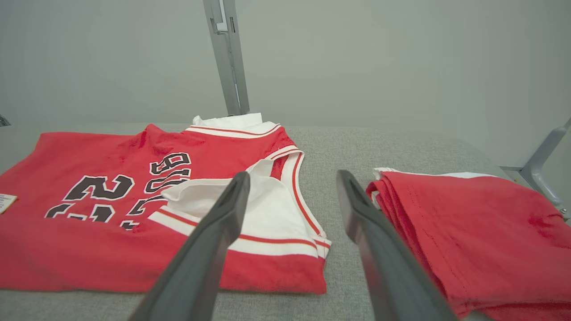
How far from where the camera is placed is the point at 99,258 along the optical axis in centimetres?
16.9

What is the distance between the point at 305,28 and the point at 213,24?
0.712ft

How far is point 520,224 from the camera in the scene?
0.188 metres

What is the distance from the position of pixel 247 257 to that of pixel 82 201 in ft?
0.705

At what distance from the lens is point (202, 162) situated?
0.290 m

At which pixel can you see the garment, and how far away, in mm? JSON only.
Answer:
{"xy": [133, 200], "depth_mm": 241}

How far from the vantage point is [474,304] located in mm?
139

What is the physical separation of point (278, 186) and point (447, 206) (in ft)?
0.520

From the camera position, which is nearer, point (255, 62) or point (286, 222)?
point (286, 222)

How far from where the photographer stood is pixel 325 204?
0.233 metres

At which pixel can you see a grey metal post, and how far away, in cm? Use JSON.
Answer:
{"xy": [227, 58], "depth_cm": 56.3}

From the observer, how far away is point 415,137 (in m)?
0.343

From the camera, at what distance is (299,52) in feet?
1.754

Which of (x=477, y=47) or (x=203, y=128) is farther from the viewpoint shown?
(x=477, y=47)

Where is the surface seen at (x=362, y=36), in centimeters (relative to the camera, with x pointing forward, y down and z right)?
(49.5, -28.2, 17.9)

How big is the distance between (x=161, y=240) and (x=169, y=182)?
96 millimetres

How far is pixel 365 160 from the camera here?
0.292 meters

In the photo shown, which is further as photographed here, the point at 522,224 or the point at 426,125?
the point at 426,125

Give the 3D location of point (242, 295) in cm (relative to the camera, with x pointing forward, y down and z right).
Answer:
(16.8, 10.5, -3.3)
